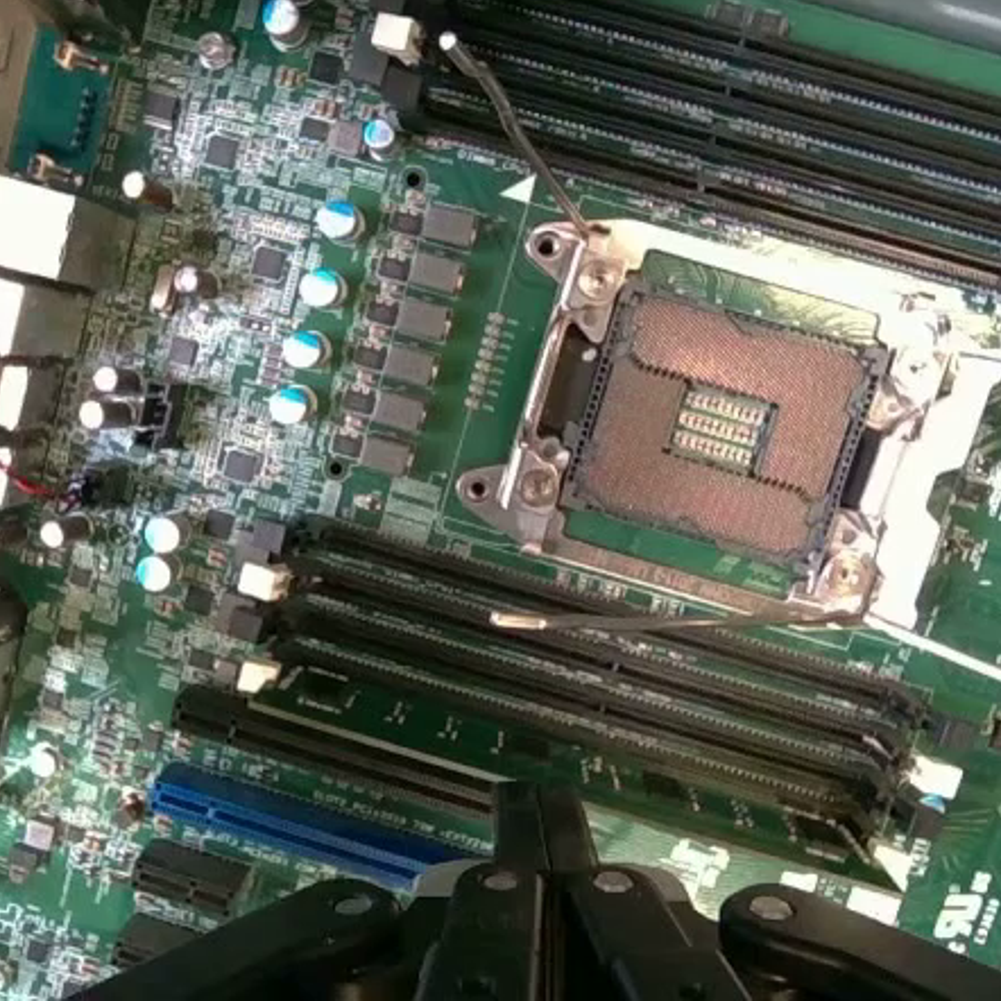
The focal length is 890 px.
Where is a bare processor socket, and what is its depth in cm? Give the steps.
Location: (723, 422)
Edges: (595, 393), (847, 461)
Apparent size = √((847 - 595)² + (461 - 393)²) = 261 px
Real size ≈ 5.7 cm
Distance from the camera = focal length · real size / apparent size = 890 · 5.7 / 261 = 19.4 cm
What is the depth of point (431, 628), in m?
0.21
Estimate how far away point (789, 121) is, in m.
0.19
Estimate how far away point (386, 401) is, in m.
0.20
